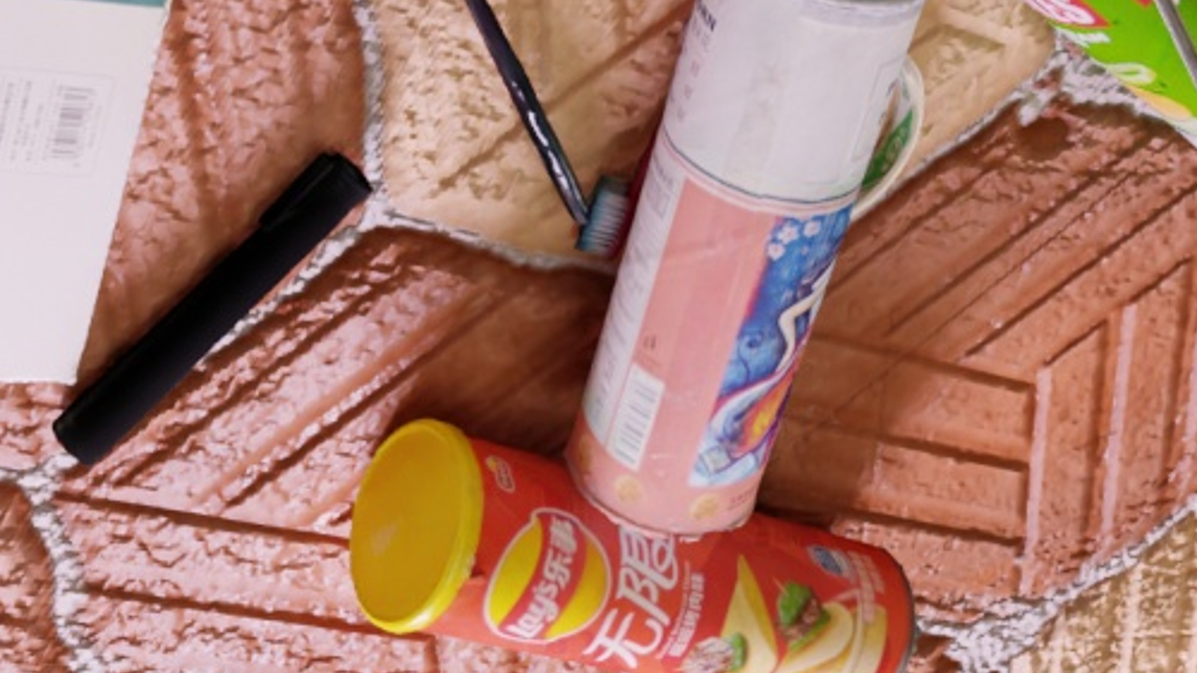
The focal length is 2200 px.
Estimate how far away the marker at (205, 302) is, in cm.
71.1
